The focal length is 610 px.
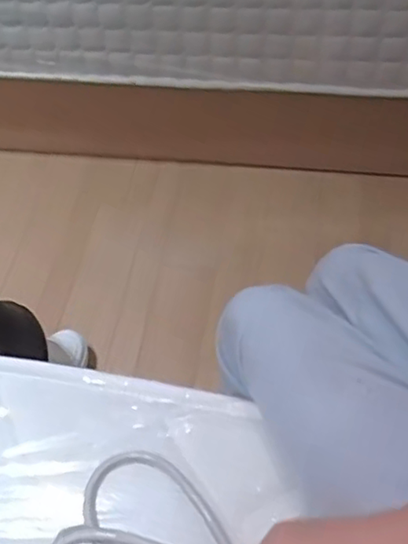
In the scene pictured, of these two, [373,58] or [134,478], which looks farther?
[373,58]

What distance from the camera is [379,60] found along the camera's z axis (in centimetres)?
99.0

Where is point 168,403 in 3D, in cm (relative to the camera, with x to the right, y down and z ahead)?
(-3.1, 11.3, 55.4)

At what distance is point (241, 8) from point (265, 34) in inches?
2.48

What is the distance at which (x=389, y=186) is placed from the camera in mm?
1288

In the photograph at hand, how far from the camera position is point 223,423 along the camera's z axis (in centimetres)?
54.6

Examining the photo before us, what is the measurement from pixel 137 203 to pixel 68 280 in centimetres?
22.7

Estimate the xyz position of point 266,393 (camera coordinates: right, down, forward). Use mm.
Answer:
(51, 98, 521)

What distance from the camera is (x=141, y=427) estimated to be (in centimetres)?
53.4

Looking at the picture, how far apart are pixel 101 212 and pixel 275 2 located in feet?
2.054

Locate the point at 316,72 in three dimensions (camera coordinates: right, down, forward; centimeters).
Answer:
(19.6, -34.8, 103.2)

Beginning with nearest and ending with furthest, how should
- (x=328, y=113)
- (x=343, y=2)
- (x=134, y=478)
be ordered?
(x=134, y=478) → (x=343, y=2) → (x=328, y=113)

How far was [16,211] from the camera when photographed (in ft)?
4.386

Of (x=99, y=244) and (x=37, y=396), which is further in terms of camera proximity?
(x=99, y=244)

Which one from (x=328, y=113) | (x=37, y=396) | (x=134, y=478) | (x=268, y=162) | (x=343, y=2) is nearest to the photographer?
(x=134, y=478)

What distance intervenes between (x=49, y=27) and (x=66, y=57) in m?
0.063

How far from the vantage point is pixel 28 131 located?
51.27 inches

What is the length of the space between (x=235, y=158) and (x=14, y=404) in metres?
0.854

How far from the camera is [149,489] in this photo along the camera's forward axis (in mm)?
500

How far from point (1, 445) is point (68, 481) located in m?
0.068

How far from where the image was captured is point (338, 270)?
673mm

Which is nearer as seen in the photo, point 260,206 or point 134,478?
point 134,478

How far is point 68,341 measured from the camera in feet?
3.532
